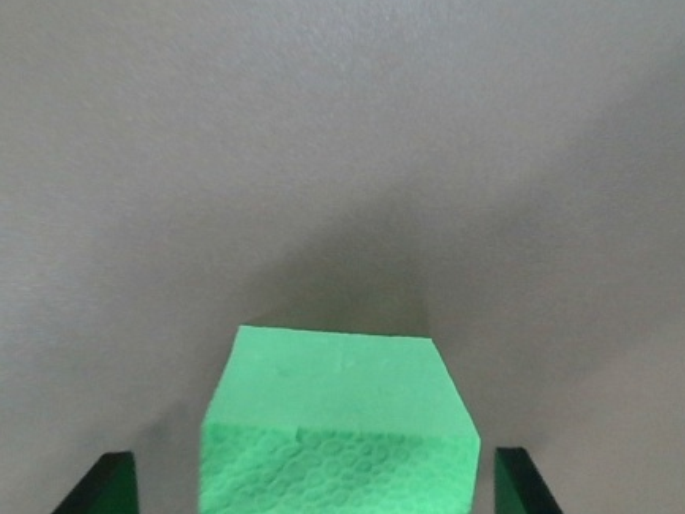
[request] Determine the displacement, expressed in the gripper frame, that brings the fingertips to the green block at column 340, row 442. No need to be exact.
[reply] right 1 centimeter, up 2 centimeters, back 3 centimeters
